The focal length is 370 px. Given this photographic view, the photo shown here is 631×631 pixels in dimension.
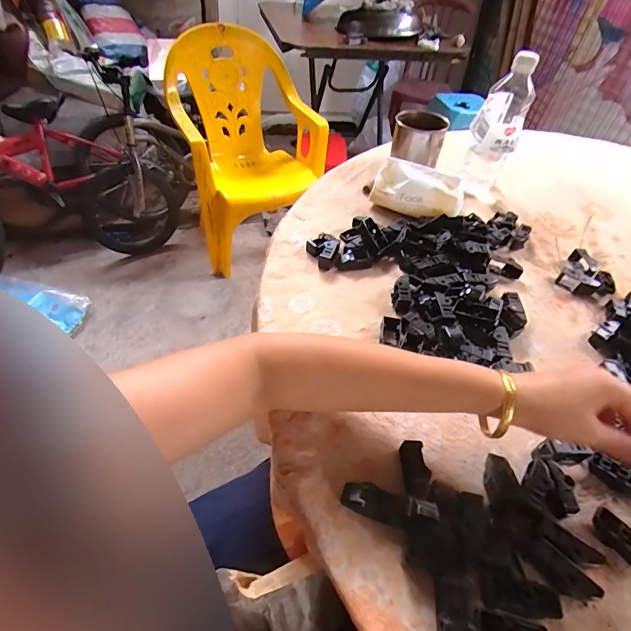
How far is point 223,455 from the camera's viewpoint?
1.072 meters

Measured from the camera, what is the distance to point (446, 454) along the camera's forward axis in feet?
1.164

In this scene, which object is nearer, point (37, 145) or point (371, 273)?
point (371, 273)

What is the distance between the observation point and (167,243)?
5.447ft

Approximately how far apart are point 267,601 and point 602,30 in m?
2.962

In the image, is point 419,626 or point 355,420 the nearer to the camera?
point 419,626

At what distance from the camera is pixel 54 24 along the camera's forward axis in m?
1.032

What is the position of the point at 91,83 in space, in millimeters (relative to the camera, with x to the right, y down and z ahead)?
(-769, -799, 1272)

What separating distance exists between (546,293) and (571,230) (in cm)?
18.4

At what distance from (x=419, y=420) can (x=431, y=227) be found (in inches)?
12.31

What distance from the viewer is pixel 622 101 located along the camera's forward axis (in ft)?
6.310

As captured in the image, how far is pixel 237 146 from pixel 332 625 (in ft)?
5.335

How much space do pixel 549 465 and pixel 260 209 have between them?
50.82 inches

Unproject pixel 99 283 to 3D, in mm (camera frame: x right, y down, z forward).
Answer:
(-848, -125, 1454)

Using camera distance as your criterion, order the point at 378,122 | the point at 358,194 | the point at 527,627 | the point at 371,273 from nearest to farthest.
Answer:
the point at 527,627 → the point at 371,273 → the point at 358,194 → the point at 378,122

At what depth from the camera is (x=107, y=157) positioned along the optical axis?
1.431m

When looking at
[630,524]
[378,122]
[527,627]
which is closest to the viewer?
[527,627]

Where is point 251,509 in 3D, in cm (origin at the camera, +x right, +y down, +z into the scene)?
(-9.5, 28.9, 54.9)

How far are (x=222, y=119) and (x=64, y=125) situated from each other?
59.0cm

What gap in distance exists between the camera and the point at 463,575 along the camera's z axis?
279 millimetres

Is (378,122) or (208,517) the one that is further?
(378,122)

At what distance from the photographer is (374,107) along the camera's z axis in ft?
7.548

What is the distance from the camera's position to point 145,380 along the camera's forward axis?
26.6 centimetres
